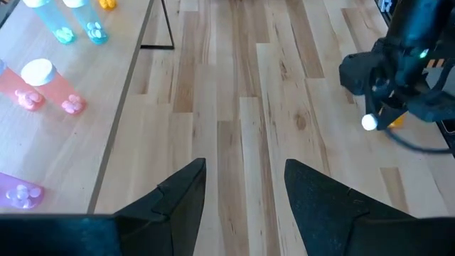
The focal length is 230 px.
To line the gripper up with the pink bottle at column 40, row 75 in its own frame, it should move 182 millimetres to the left and 32 millimetres up.
